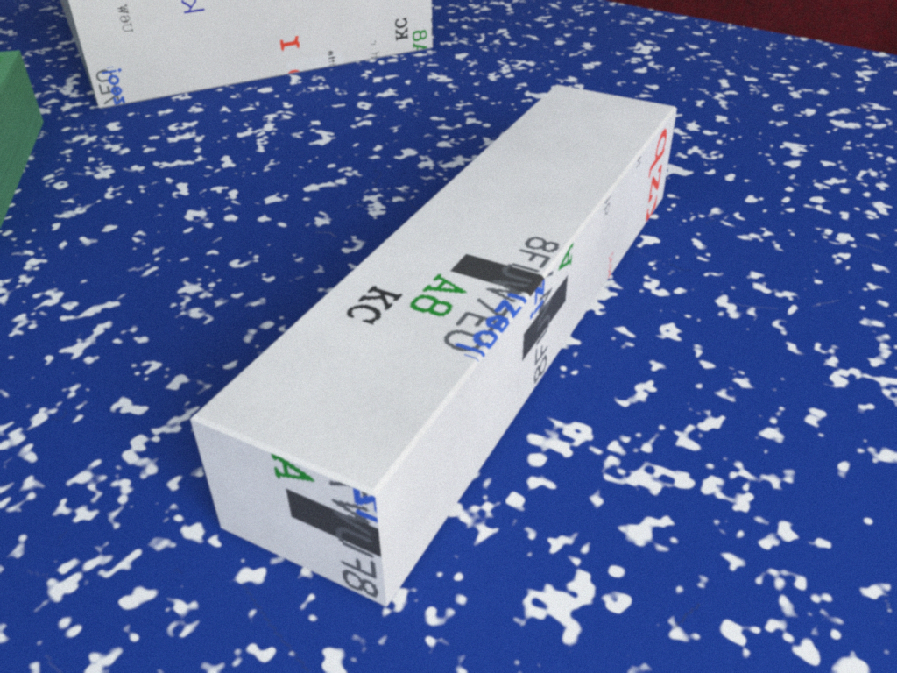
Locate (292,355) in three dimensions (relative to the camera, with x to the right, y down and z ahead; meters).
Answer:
(-0.033, 0.004, 0.177)

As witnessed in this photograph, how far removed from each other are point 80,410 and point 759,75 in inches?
12.48

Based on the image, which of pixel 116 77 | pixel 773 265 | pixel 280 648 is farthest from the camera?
pixel 116 77

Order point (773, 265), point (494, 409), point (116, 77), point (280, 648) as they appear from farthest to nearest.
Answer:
1. point (116, 77)
2. point (773, 265)
3. point (494, 409)
4. point (280, 648)

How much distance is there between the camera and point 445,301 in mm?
192

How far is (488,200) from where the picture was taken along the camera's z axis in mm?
227

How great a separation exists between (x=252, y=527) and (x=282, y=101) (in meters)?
0.238

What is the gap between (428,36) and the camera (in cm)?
40.9

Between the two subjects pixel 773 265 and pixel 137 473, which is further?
pixel 773 265

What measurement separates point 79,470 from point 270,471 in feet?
0.218

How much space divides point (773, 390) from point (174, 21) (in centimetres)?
28.3

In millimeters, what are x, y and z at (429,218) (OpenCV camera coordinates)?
(-5, -31, 220)

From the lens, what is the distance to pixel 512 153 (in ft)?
0.814

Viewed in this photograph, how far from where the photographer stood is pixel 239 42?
1.219ft

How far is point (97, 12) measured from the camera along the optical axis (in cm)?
34.1

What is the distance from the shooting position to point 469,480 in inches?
7.59

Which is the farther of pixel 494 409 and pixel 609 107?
pixel 609 107

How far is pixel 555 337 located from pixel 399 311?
0.052 metres

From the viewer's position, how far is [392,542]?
0.162m

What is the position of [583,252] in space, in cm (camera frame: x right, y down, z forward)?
(3.6, -2.2, 22.4)

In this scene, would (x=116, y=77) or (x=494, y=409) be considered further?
(x=116, y=77)

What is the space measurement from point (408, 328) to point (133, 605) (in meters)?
0.080

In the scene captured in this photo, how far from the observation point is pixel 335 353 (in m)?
0.178
